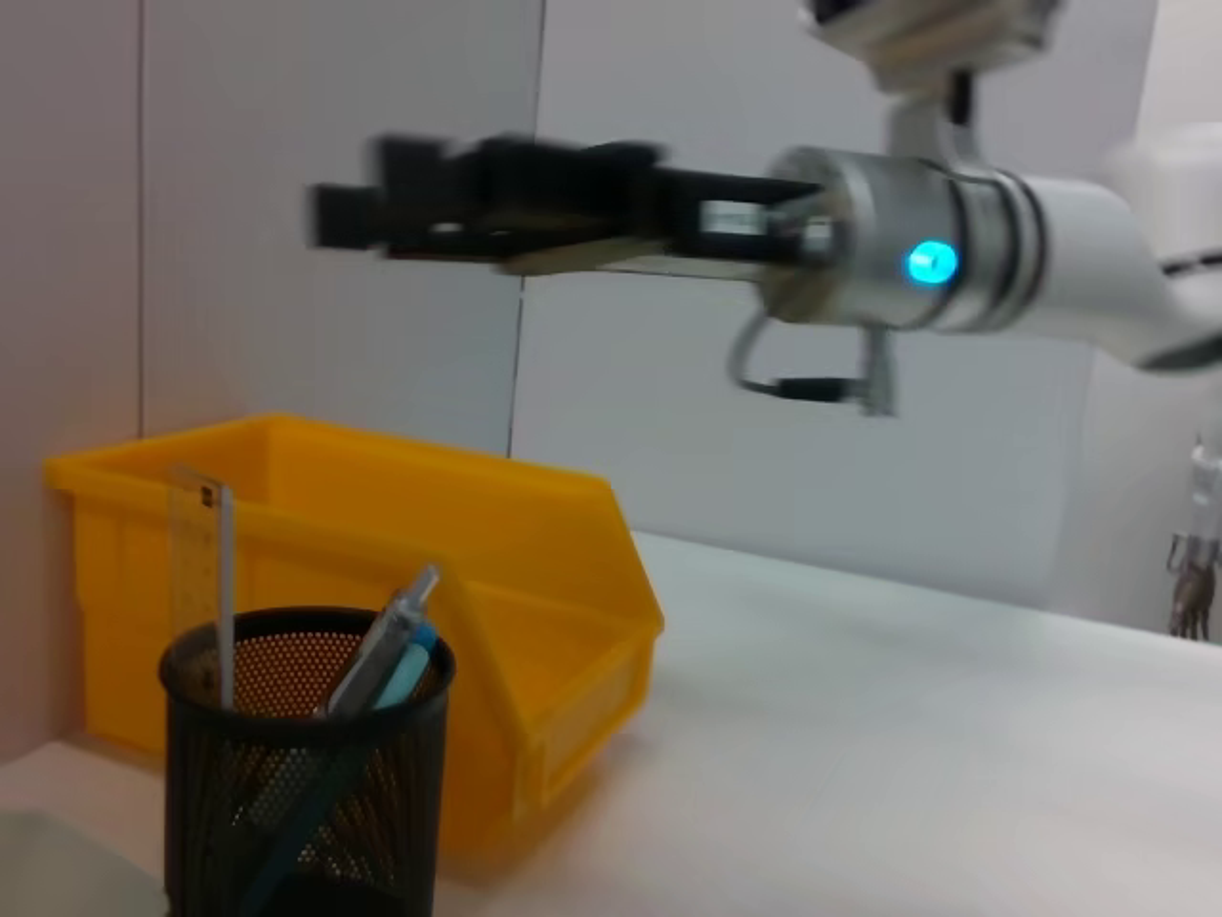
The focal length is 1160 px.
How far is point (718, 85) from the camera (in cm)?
80.3
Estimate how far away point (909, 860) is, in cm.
46.4
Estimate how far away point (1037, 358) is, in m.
0.783
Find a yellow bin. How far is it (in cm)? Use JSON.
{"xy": [545, 606], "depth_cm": 53.0}
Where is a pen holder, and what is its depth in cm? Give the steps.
Location: (298, 816)
Edge pixels: (167, 762), (442, 762)
Span in pixels = 442 - 167 = 275 px
True span ≈ 7.4 cm
Depth = focal length * true span / span in pixels = 1160 * 7.4 / 275 = 31.2 cm
